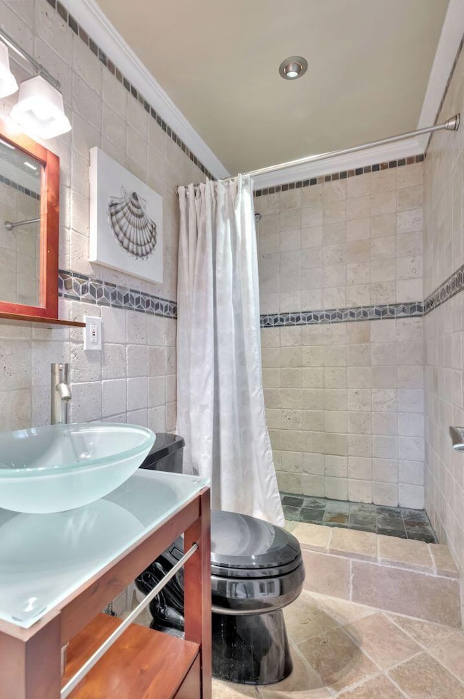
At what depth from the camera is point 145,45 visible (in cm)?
141

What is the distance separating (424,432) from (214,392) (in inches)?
54.1

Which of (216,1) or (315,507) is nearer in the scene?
(216,1)

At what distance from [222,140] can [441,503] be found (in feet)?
7.63

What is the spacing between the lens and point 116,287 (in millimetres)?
1411

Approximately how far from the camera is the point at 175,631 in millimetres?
1149

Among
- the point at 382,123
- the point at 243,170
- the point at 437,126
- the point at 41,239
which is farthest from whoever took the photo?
the point at 243,170

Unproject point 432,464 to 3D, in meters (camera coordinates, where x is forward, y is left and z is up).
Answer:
(1.88, -1.12, -0.64)

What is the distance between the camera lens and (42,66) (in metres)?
1.08

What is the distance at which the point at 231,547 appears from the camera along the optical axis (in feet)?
3.51

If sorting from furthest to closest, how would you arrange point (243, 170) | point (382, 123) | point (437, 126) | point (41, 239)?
point (243, 170) → point (382, 123) → point (437, 126) → point (41, 239)

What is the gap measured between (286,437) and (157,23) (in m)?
2.30

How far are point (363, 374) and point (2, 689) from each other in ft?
7.15

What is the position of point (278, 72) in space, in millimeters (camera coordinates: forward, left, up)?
(1552, -212, 1274)

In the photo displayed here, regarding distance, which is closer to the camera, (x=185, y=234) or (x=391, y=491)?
(x=185, y=234)

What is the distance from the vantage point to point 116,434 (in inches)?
37.7

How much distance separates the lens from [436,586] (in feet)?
4.51

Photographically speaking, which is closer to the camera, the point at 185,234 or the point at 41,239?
the point at 41,239

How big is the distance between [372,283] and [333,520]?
149 centimetres

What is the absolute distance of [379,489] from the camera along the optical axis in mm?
2176

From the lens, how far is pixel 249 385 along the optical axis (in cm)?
169

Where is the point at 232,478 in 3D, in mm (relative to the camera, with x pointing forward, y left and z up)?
(1668, -2, -638)

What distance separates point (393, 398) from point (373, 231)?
110cm
